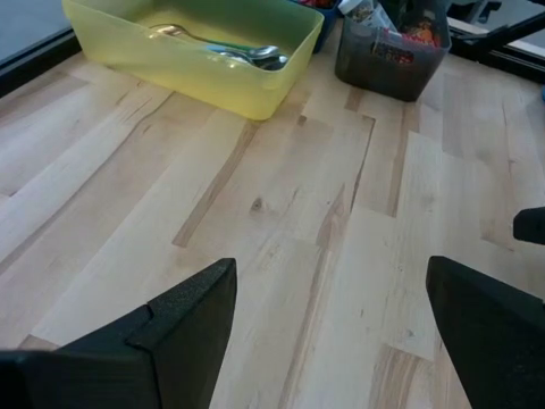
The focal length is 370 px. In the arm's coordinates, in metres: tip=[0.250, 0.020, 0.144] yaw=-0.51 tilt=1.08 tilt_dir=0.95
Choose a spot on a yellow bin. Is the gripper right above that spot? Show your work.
Yellow bin: at (167, 60)
Spot straight below the gripper: (268, 405)
Offset right in the picture ≈ -0.131 m
Offset up in the picture ≈ 0.315 m
Picture right, in the arm's axes = (cos(yaw), sin(yaw)) = (cos(-0.51), sin(-0.51)) = (0.873, -0.488)
Picture up, in the arm's axes = (-sin(yaw), cos(yaw)) = (0.488, 0.873)
Move = offset right · picture right + offset up · picture up = -0.131 · (0.873, -0.488) + 0.315 · (0.488, 0.873) = (0.039, 0.339) m
Target = tip + move = (0.250, 0.020) + (0.039, 0.339) = (0.289, 0.359) m
Distance to move = √(0.039² + 0.339²) = 0.341 m
Lined up (within 0.02 m)? 0.341 ≥ 0.02, so no
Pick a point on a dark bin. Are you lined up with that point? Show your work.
Dark bin: at (396, 80)
Spot straight below the gripper: (268, 405)
Offset right in the picture ≈ 0.144 m
Offset up in the picture ≈ 0.386 m
Picture right, in the arm's axes = (cos(yaw), sin(yaw)) = (cos(-0.51), sin(-0.51)) = (0.873, -0.488)
Picture up, in the arm's axes = (-sin(yaw), cos(yaw)) = (0.488, 0.873)
Move = offset right · picture right + offset up · picture up = 0.144 · (0.873, -0.488) + 0.386 · (0.488, 0.873) = (0.314, 0.267) m
Target = tip + move = (0.250, 0.020) + (0.314, 0.267) = (0.564, 0.287) m
Distance to move = √(0.314² + 0.267²) = 0.412 m
Lined up (within 0.02 m)? 0.412 ≥ 0.02, so no
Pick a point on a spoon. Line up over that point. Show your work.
Spoon: at (258, 52)
Spot straight below the gripper: (268, 405)
Offset right in the picture ≈ -0.039 m
Offset up in the picture ≈ 0.404 m
Picture right, in the arm's axes = (cos(yaw), sin(yaw)) = (cos(-0.51), sin(-0.51)) = (0.873, -0.488)
Picture up, in the arm's axes = (-sin(yaw), cos(yaw)) = (0.488, 0.873)
Move = offset right · picture right + offset up · picture up = -0.039 · (0.873, -0.488) + 0.404 · (0.488, 0.873) = (0.163, 0.372) m
Target = tip + move = (0.250, 0.020) + (0.163, 0.372) = (0.413, 0.392) m
Distance to move = √(0.163² + 0.372²) = 0.406 m
Lined up before moving (within 0.02 m)? 0.406 ≥ 0.02, so no
